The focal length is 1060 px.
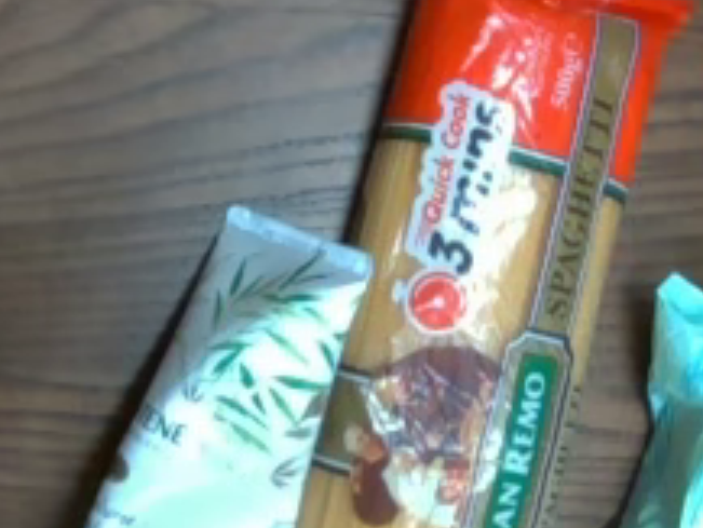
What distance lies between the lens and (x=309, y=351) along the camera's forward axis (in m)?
0.291

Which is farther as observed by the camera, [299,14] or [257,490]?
[299,14]

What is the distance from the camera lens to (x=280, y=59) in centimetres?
34.7

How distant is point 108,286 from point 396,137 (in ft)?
0.338

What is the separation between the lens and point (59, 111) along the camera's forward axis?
33.5cm

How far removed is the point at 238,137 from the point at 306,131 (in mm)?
23

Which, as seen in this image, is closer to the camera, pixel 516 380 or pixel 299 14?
pixel 516 380

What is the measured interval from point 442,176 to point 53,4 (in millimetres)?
137

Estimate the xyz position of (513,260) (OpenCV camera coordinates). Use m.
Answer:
(0.049, -0.001, 0.320)

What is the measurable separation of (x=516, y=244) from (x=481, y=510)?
81 mm

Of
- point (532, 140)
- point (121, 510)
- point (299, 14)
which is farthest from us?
point (299, 14)

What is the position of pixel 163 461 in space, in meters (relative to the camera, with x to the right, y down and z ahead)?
(-0.052, 0.054, 0.291)

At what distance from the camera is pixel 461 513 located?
1.040ft

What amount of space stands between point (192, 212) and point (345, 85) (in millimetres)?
66

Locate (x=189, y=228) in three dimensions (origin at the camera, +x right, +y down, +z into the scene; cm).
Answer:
(-5.3, -1.2, 34.1)

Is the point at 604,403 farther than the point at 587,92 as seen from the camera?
Yes

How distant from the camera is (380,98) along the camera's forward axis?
352 mm

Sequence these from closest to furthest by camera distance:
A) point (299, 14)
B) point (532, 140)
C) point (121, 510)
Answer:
point (121, 510), point (532, 140), point (299, 14)

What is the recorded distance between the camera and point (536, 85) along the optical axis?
12.57 inches

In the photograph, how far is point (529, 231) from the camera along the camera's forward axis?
1.051 ft

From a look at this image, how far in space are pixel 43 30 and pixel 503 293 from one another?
0.168 metres

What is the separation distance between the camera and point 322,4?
0.350m

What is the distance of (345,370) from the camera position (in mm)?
321
